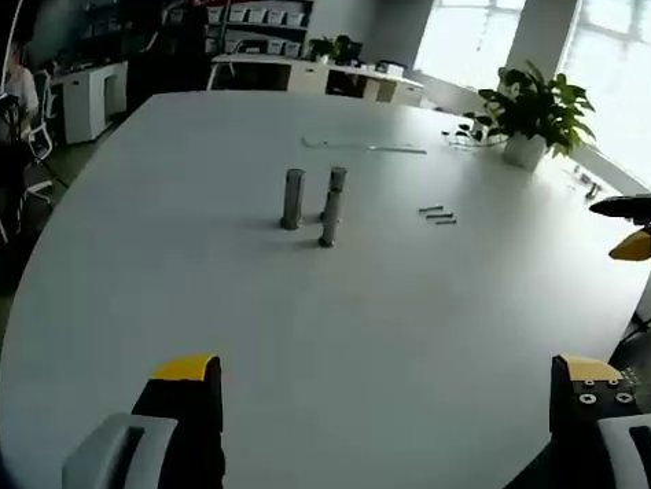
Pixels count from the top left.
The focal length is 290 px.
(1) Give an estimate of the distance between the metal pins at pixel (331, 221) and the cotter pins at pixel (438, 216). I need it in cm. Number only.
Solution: 18.4
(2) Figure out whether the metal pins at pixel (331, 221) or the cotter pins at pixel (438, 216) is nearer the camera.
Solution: metal pins
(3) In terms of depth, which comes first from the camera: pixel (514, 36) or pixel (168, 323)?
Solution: pixel (168, 323)
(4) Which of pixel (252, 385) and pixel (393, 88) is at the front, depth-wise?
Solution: pixel (252, 385)
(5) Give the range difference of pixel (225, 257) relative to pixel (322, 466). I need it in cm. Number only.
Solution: 13.3
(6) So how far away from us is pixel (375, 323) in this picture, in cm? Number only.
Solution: 23.6
